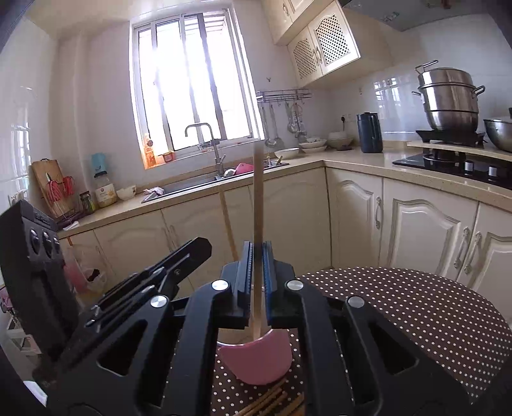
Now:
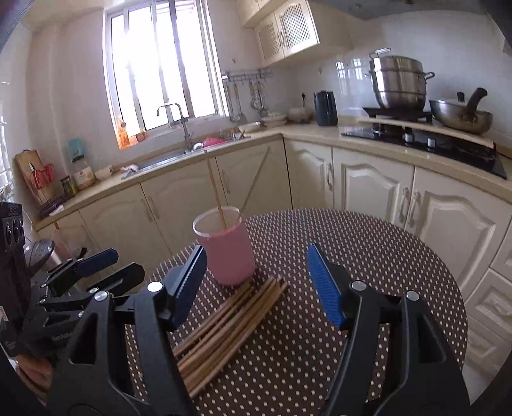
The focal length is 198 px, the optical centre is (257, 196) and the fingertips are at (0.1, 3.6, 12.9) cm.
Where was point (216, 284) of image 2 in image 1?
[234, 381]
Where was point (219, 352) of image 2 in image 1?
out of view
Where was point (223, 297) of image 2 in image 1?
[240, 399]
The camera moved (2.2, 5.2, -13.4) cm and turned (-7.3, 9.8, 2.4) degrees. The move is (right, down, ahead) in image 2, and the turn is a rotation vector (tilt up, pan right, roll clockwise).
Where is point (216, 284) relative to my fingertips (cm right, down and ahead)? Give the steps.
In image 1: (234, 381)
Lens distortion: too large to triangulate
Depth by eye ≈ 32.2 cm
Right of the camera ≈ -7.2 cm
Down from the camera ≈ 15.7 cm
From the fingertips = (right, down, depth) - fingertips = (-7.2, 15.7, 32.2) - (0.1, 3.6, 12.9) = (-7.3, 12.1, 19.3) cm
Would the fingertips close on that exact spot? no
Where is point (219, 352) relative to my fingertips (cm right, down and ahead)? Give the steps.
In image 1: out of view, so can't triangulate
Depth by eye ≈ 19.2 cm
Right of the camera ≈ -4.9 cm
Down from the camera ≈ 20.1 cm
From the fingertips = (right, down, depth) - fingertips = (-4.9, 20.1, 19.2) - (0.1, 3.6, 12.9) = (-5.0, 16.5, 6.3) cm
Would the fingertips close on that exact spot? no
